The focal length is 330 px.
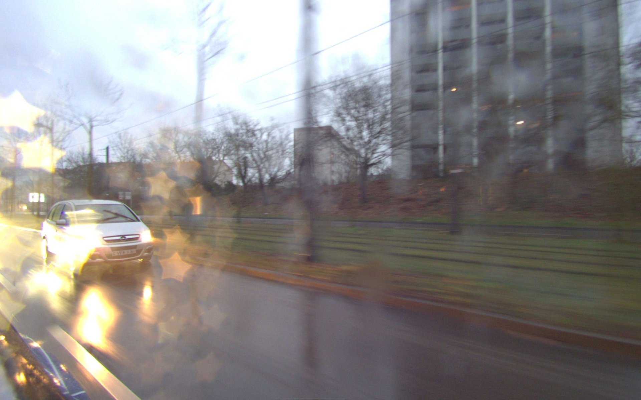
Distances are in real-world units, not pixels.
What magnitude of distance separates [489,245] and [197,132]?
31.6 feet

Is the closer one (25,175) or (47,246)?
(47,246)

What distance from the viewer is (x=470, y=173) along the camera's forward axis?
28545 millimetres

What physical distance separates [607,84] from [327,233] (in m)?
12.1

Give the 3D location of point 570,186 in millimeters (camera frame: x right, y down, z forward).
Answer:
(17050, -805, 22311)

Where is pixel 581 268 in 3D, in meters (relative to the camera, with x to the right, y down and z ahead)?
(5.21, 1.32, 6.52)

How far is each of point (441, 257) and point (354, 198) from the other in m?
24.4

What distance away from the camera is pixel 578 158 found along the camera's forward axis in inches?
957

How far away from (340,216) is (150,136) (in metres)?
18.6

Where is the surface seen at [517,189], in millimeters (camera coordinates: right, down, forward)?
(13842, -605, 22834)

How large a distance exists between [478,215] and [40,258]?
23.3 metres

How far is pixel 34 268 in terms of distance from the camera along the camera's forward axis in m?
7.88

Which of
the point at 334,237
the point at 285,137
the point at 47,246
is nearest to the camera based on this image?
the point at 47,246

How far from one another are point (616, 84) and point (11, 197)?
3914 centimetres

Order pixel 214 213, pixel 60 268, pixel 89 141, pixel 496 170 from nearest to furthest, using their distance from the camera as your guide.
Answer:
pixel 60 268
pixel 89 141
pixel 496 170
pixel 214 213

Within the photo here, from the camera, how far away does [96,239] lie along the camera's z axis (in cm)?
814

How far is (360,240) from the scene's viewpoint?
1207 cm

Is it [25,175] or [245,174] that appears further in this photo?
[25,175]

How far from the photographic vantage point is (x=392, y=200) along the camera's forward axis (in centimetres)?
2892

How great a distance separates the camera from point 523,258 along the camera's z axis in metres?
7.63

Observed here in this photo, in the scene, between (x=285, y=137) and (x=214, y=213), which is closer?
(x=214, y=213)

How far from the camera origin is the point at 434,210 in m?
25.5

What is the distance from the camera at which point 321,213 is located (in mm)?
31749
